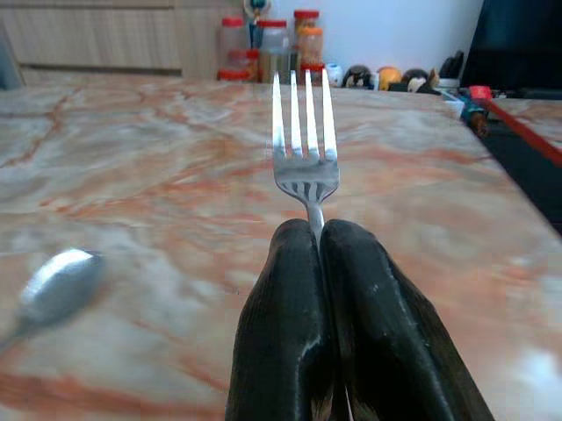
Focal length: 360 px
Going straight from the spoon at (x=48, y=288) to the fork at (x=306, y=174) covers 19.0 cm.
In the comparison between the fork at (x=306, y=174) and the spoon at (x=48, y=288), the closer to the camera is the fork.
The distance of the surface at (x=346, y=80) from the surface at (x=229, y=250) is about 123.4 cm.
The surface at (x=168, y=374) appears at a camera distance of 18.8 cm.
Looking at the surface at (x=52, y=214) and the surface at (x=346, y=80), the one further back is the surface at (x=346, y=80).
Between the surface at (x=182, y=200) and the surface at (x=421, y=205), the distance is 23.4 cm.
